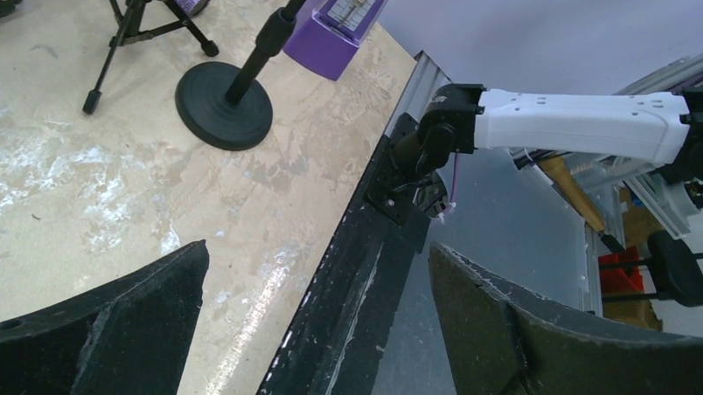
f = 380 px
The remaining forward travel before the fingers are even with the tripod leg at (210, 47) is 327 millimeters.
Projected onto the approach axis, the distance from the fingertips to the round-based stand at (230, 126) comes to 239 millimeters.
Seen from the wrist camera, the tripod leg at (210, 47) is offset from the fingertips by 138 millimeters to the left.
